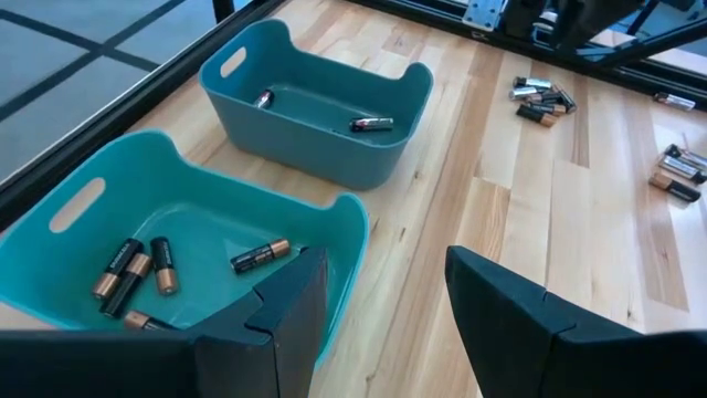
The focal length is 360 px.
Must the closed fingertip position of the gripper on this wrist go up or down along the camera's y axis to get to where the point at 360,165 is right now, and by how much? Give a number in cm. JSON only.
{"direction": "up", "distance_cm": 5.2}

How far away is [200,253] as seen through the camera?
11.80 inches

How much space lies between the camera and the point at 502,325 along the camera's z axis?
0.07 metres

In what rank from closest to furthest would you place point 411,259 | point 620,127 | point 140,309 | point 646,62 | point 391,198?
point 140,309 < point 411,259 < point 391,198 < point 620,127 < point 646,62

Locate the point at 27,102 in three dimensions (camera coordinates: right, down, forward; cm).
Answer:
(-139.9, -42.4, 150.1)

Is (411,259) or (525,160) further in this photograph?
(525,160)

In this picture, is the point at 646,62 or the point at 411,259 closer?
the point at 411,259

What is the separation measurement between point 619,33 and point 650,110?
205 mm

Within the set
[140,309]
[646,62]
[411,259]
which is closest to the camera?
[140,309]

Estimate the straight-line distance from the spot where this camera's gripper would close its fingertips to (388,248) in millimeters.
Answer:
222

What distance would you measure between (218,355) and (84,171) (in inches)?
10.77

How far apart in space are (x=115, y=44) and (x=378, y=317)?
2.15 meters

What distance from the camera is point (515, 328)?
0.07 metres

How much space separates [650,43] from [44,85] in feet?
6.93

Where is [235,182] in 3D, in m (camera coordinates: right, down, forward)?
(-0.099, -0.016, 0.293)

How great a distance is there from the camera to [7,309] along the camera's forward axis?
26.0cm

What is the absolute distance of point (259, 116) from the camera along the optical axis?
31.2cm

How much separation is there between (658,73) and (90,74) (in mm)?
2068

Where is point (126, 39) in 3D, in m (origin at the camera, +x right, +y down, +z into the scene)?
(-1.196, -0.845, 1.836)

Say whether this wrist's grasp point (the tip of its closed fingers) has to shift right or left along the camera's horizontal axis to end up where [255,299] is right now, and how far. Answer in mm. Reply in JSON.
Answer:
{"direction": "left", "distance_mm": 30}

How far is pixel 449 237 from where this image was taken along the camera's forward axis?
0.34m

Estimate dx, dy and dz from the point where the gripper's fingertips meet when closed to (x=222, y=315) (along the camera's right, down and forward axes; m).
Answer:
(-0.035, 0.002, -0.045)

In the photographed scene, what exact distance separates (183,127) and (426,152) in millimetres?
271

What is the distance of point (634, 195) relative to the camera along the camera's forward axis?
40.8 cm

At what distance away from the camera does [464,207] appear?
1.210 ft

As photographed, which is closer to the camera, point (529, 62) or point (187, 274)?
point (187, 274)

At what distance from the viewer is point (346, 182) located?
356 mm
